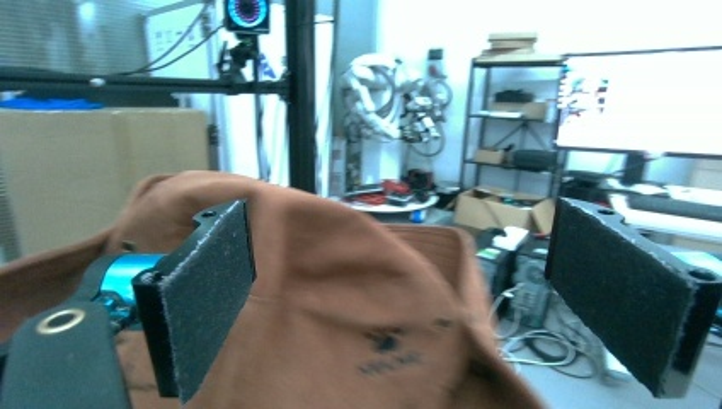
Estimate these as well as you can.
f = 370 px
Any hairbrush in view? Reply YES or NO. NO
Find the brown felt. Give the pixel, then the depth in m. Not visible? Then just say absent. (x=341, y=288), 0.20 m
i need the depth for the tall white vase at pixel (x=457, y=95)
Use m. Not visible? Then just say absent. absent
